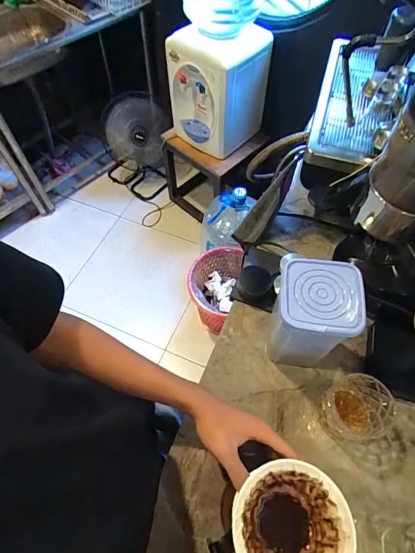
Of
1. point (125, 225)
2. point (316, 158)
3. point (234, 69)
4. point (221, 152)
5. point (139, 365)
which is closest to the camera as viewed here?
point (139, 365)

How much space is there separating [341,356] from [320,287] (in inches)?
8.66

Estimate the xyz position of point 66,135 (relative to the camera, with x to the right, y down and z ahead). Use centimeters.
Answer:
(-79.5, -80.0, 188.9)

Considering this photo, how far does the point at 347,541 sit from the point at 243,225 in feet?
1.888

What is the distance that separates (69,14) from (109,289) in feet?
4.067

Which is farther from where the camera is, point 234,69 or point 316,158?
point 234,69

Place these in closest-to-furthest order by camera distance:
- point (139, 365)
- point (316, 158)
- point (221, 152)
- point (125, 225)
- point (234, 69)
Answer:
point (139, 365) → point (316, 158) → point (234, 69) → point (221, 152) → point (125, 225)

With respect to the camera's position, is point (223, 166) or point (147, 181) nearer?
point (223, 166)

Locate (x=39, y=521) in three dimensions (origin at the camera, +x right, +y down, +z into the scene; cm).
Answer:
(-17.8, 26.0, 35.5)

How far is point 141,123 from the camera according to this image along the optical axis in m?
1.704

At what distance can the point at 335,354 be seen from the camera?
1.964ft

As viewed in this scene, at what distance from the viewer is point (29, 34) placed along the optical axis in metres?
1.506

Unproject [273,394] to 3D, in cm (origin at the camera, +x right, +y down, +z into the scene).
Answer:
(10.9, 19.6, 55.6)

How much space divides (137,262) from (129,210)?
1.072 ft

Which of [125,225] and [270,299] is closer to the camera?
[270,299]

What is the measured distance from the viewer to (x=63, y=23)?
1.420 m

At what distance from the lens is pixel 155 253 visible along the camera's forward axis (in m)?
1.841

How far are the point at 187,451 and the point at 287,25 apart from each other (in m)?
1.492

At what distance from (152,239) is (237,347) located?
4.480ft

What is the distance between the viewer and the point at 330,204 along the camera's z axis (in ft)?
1.845

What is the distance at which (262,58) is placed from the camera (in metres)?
1.342

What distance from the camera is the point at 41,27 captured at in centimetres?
148.6

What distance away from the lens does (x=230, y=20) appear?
106.1cm
